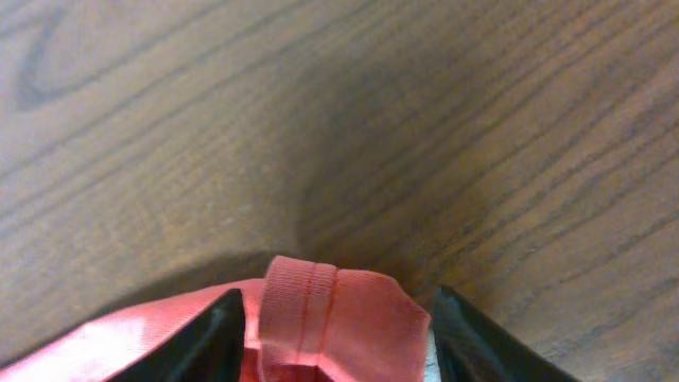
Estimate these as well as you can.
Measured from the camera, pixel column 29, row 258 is 168 mm away.
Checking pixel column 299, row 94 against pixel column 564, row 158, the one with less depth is pixel column 564, row 158.
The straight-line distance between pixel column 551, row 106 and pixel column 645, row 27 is 35 mm.
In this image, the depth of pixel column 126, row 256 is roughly 152 mm.
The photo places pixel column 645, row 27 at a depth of 104 mm.
